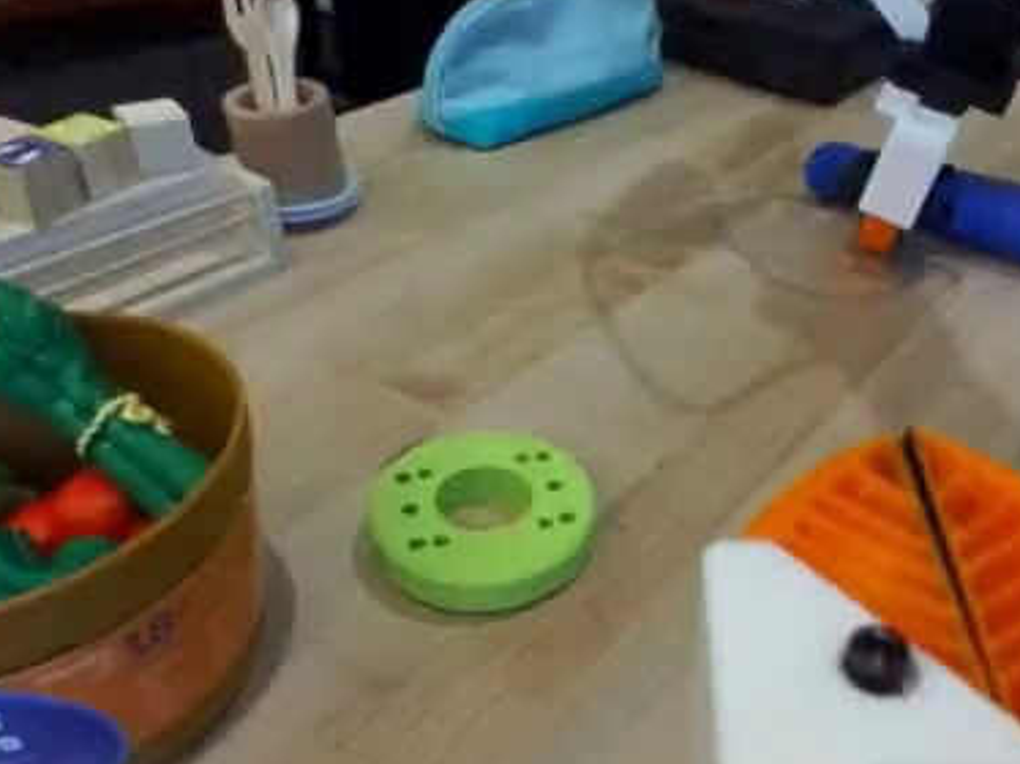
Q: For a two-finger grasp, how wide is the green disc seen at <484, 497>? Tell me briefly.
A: Probably around 0.09 m.
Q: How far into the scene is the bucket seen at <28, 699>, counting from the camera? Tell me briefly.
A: 0.25 m or so.
